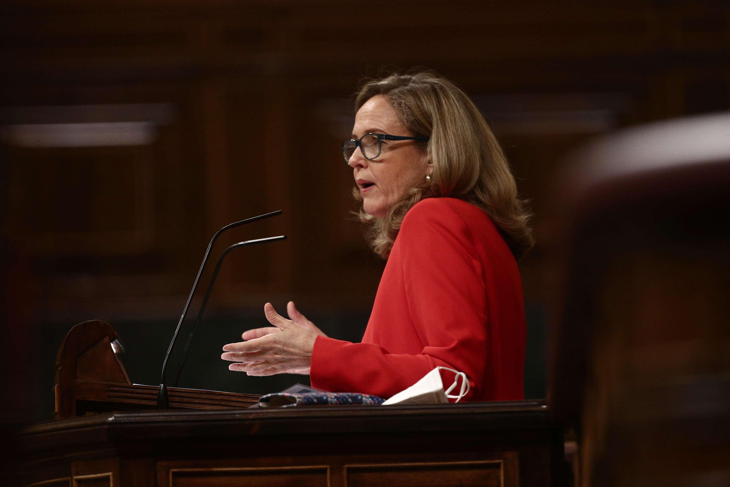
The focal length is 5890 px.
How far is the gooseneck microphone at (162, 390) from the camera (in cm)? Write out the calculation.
Edge pixels: (272, 211), (157, 408)
Actual size across the view ≈ 40.2 cm
Size in the image = √((272 − 157)² + (408 − 211)²) = 228 px
Distance from the camera = focal length × actual size / size in the image = 5890 × 40.2 / 228 = 1038.5 cm
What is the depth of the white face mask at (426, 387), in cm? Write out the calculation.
Edge pixels: (382, 404), (469, 384)
Actual size across the view ≈ 15.3 cm
Size in the image = √((469 − 382)² + (404 − 384)²) = 89 px
Distance from the camera = focal length × actual size / size in the image = 5890 × 15.3 / 89 = 1012.6 cm
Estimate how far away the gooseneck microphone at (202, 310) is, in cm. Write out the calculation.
Edge pixels: (286, 236), (174, 386)
Actual size across the view ≈ 33.7 cm
Size in the image = √((286 − 174)² + (386 − 236)²) = 187 px
Distance from the camera = focal length × actual size / size in the image = 5890 × 33.7 / 187 = 1061.5 cm
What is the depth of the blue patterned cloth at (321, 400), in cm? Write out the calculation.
Edge pixels: (259, 401), (382, 398)
Actual size across the view ≈ 21.2 cm
Size in the image = √((382 − 259)² + (401 − 398)²) = 123 px
Distance from the camera = focal length × actual size / size in the image = 5890 × 21.2 / 123 = 1015.2 cm
